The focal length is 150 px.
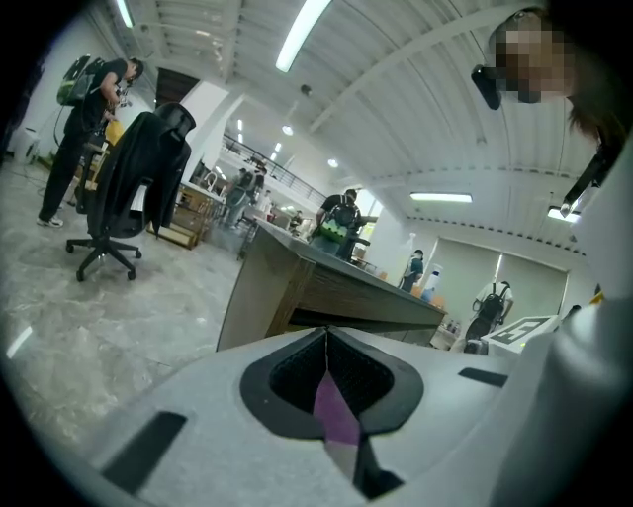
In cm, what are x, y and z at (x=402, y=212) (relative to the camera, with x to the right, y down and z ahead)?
(239.8, -123.2, 406.4)

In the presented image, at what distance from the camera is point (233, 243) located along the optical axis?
2464mm

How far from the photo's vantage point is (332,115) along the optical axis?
1.967 metres

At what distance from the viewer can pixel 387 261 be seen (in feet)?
14.635

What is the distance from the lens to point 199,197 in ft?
5.578

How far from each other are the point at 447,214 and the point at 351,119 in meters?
3.042

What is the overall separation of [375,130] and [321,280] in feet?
9.219

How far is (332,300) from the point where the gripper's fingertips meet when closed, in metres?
0.062

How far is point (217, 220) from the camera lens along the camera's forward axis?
2.418 metres

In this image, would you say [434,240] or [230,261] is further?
[434,240]

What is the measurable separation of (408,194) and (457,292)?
2649 mm

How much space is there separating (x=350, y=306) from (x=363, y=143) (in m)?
3.099

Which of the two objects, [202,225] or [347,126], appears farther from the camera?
[347,126]

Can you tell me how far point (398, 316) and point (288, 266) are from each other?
25.7 centimetres

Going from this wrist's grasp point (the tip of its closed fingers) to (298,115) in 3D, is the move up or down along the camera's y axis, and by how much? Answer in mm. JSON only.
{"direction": "up", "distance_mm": 2619}

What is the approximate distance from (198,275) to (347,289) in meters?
1.613

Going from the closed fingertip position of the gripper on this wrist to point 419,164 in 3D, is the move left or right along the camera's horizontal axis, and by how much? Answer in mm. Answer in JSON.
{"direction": "right", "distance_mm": 1728}

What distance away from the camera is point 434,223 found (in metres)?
3.588

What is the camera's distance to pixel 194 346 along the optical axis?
0.578 meters

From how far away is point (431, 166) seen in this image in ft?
6.604

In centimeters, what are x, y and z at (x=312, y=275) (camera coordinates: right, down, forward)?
(-0.9, 2.2, 14.9)

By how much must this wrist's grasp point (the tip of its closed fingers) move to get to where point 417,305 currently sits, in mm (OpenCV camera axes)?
(228, 73, 209)

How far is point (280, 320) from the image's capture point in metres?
0.143

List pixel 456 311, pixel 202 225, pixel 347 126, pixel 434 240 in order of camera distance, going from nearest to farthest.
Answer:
1. pixel 202 225
2. pixel 347 126
3. pixel 456 311
4. pixel 434 240

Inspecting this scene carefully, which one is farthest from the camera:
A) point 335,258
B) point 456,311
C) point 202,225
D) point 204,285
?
point 456,311

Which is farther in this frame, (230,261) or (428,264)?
(428,264)

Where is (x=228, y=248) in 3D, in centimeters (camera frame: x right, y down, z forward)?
(-164.5, -10.1, 241.9)
